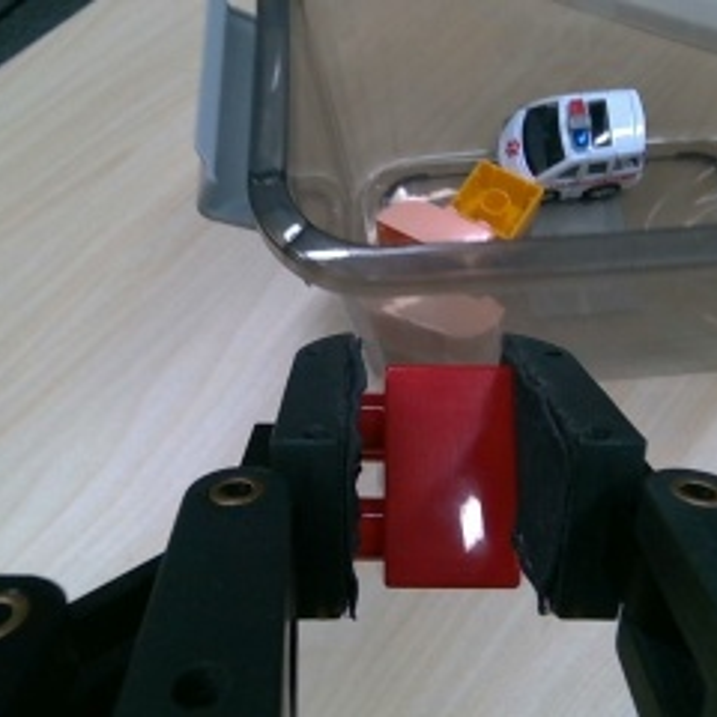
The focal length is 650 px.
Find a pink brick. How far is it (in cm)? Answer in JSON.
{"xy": [431, 228], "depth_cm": 27.2}
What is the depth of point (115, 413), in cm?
28.9
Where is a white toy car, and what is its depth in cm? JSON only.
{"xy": [572, 138], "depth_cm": 27.6}
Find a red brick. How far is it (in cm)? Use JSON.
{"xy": [452, 476], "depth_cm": 9.4}
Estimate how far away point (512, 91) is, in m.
0.35
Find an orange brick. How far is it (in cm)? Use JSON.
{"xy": [497, 198], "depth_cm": 29.1}
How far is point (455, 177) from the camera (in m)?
0.32
